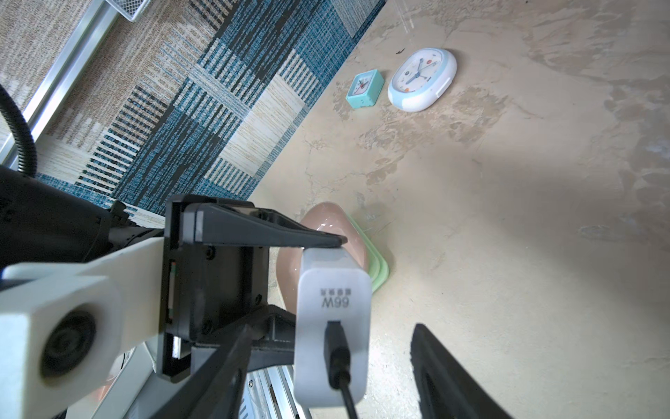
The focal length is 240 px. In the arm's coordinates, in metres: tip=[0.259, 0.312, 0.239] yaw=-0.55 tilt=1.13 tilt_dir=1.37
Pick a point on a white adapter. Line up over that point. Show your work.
White adapter: at (333, 290)
Spot straight below the gripper: (332, 341)
Gap right in the picture ≈ 0.011 m
Gap up in the picture ≈ 0.015 m
Picture right, in the arm's axes = (cos(yaw), sin(yaw)) = (cos(-0.55), sin(-0.55)) = (0.853, -0.523)
Picture up, in the arm's axes = (-sin(yaw), cos(yaw)) = (0.523, 0.853)
Move = gap right × picture right + gap up × picture up = 0.011 × (0.853, -0.523) + 0.015 × (0.523, 0.853) = (0.017, 0.007) m
Target = tip + move = (0.259, 0.312) + (0.017, 0.007) = (0.276, 0.319) m
Length of the move = √(0.017² + 0.007²) = 0.018 m
Lined up before the move (within 0.02 m)? 0.018 < 0.02, so yes
